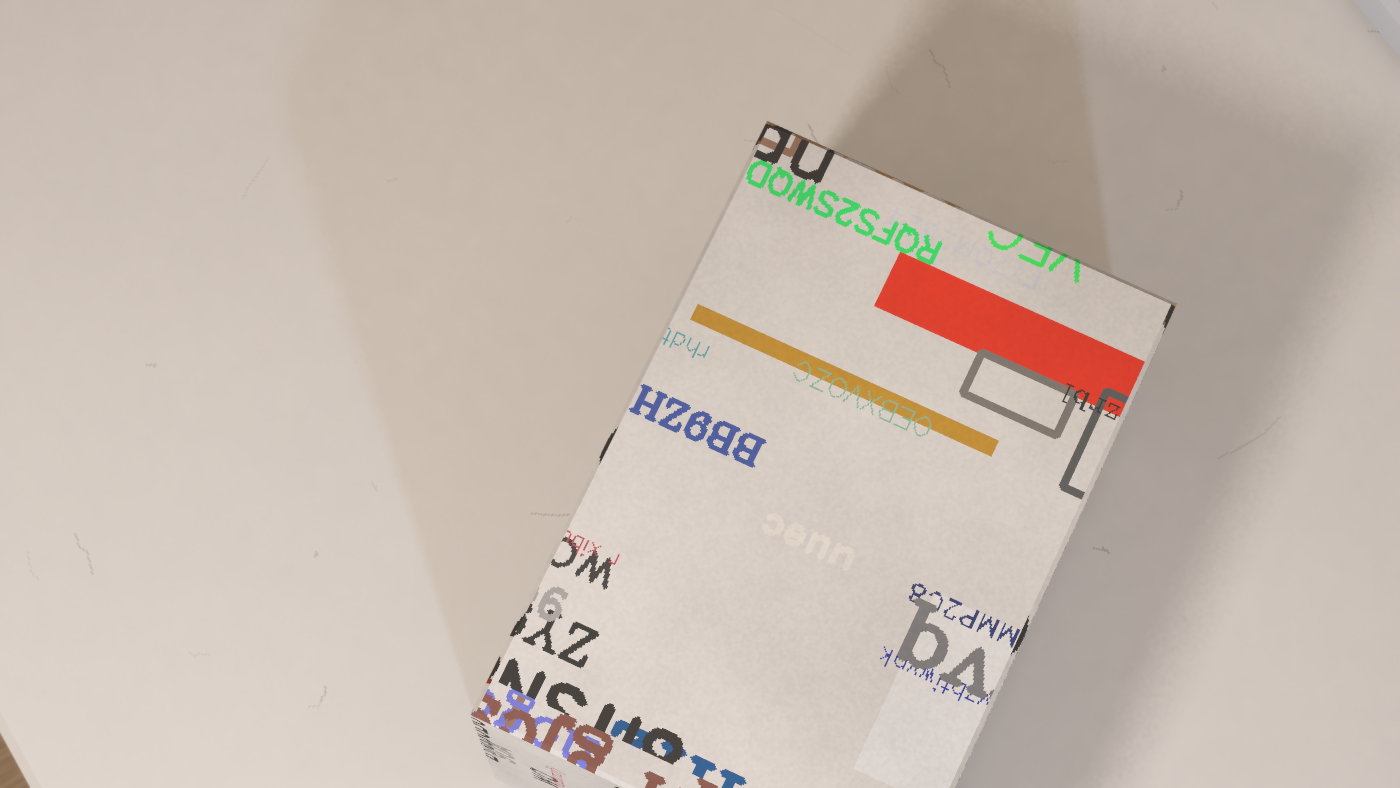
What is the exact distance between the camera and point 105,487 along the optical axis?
2.078 ft

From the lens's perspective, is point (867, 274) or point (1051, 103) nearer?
point (867, 274)

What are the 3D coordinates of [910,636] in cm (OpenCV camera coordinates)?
(3.5, 4.0, 55.7)

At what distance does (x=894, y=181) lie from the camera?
57.8 centimetres

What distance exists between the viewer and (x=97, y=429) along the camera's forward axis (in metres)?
0.636

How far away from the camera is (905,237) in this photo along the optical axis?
57.5 cm

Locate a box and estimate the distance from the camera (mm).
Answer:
[822, 497], 563 mm

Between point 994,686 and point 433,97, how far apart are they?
0.576 ft

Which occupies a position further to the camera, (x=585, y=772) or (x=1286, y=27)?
(x=1286, y=27)

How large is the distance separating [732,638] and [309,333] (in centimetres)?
12.7

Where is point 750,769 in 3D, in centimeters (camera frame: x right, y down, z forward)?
(0.8, 6.1, 55.1)

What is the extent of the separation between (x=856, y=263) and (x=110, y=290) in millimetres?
155

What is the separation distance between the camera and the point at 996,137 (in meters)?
0.651

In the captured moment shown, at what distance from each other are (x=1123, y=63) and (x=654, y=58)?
0.298ft

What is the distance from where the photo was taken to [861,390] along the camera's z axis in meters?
0.568

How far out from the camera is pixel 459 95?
0.654 m

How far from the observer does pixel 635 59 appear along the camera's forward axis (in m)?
0.656
